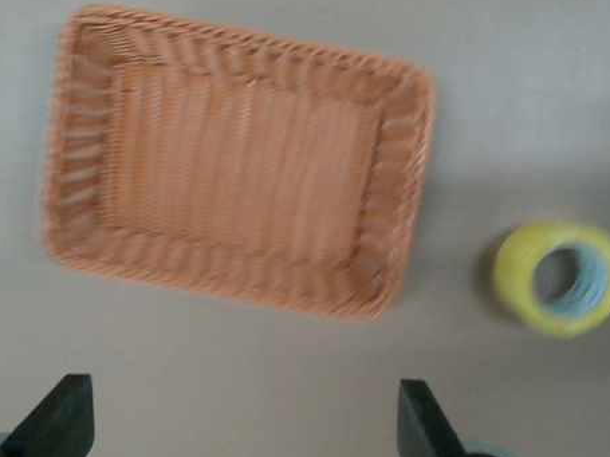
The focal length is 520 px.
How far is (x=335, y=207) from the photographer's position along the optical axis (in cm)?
48.9

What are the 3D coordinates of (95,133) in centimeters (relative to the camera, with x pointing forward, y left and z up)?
(45.1, 18.6, 8.5)

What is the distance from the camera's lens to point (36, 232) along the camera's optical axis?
0.477 m

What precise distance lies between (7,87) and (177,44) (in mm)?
173

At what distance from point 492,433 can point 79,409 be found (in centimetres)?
50.0

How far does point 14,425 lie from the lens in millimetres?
509

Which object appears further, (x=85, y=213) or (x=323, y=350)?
(x=323, y=350)

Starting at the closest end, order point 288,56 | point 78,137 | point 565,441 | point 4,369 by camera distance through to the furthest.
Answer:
point 288,56
point 78,137
point 4,369
point 565,441

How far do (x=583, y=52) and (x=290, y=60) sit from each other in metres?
0.281

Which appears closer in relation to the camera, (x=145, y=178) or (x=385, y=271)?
(x=385, y=271)

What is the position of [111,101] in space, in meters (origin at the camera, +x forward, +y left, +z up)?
(0.460, 0.176, 0.116)

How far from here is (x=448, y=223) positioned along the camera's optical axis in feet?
1.647

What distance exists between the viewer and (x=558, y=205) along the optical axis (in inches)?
20.00

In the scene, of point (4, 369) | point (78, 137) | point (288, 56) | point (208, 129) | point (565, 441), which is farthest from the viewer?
point (565, 441)

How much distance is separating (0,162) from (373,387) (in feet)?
1.369

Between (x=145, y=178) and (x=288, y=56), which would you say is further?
(x=145, y=178)

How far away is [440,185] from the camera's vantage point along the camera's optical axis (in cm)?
49.5

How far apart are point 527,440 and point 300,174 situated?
358 mm

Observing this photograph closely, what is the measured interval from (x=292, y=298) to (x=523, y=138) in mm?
263

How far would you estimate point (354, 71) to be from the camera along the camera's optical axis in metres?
0.409

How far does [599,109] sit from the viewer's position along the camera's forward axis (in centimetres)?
49.4

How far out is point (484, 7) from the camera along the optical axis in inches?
18.52

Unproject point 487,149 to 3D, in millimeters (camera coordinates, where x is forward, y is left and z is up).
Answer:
(493, -170, 75)
